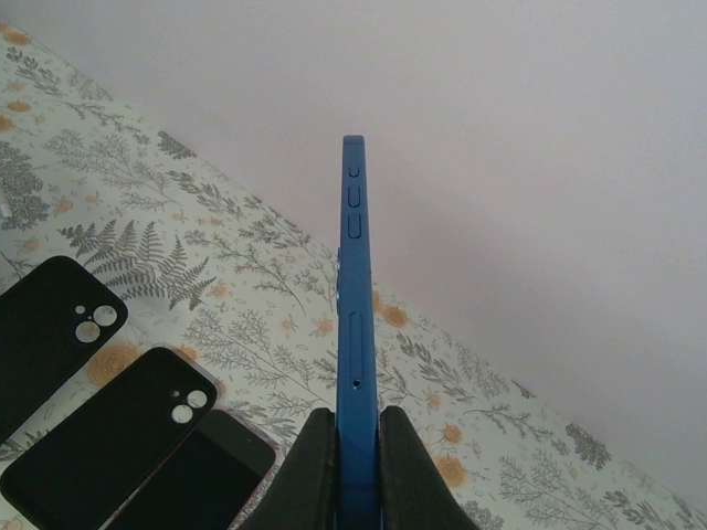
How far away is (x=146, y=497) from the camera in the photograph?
34.8cm

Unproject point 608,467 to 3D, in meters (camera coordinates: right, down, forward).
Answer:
(0.283, 0.225, 0.521)

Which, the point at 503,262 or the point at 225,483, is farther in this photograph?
the point at 503,262

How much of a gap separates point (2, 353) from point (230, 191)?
305 millimetres

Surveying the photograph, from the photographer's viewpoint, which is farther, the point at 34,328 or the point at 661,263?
the point at 661,263

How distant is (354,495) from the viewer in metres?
0.076

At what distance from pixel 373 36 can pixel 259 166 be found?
8.59 inches

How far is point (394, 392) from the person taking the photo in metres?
0.487

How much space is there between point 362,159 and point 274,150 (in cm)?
41.3

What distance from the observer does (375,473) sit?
7.8 centimetres

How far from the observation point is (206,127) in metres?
0.573

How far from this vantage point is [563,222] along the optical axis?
41.9 cm

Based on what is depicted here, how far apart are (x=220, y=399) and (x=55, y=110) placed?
1.358ft

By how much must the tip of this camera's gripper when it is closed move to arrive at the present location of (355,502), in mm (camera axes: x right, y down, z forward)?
(-2, 3, -20)

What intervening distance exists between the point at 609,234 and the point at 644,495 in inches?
12.52

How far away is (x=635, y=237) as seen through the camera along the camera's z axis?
39.5 cm

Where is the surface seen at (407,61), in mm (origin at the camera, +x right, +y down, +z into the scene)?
(46, -175, 407)

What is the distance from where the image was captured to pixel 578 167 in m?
0.387

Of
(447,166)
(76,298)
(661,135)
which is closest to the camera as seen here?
(661,135)

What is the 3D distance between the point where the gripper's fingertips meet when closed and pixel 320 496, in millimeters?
34

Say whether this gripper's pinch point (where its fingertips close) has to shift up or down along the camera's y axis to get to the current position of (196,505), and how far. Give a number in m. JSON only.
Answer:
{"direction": "down", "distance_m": 0.147}

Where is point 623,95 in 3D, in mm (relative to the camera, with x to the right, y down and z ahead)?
(196, -123, 342)

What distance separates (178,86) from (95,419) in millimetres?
381

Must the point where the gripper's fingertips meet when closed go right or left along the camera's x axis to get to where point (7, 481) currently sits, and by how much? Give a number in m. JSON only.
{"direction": "left", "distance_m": 0.242}

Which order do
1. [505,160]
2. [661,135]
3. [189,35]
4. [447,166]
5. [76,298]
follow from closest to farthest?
[661,135] → [76,298] → [505,160] → [447,166] → [189,35]

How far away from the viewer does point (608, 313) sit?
447 mm
